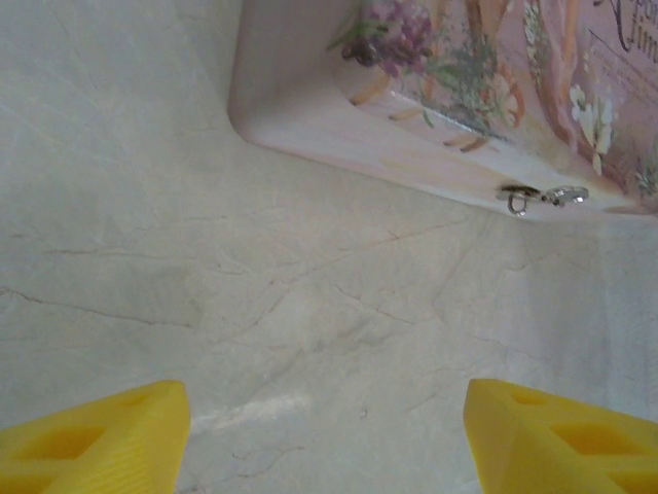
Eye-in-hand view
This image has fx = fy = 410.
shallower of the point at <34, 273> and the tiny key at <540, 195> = the point at <34, 273>
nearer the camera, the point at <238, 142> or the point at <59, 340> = the point at <59, 340>
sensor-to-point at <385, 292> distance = 215 millimeters
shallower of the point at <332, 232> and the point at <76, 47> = the point at <76, 47>
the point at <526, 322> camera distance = 294 millimeters
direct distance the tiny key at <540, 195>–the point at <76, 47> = 182 millimeters
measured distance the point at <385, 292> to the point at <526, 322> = 145 millimeters
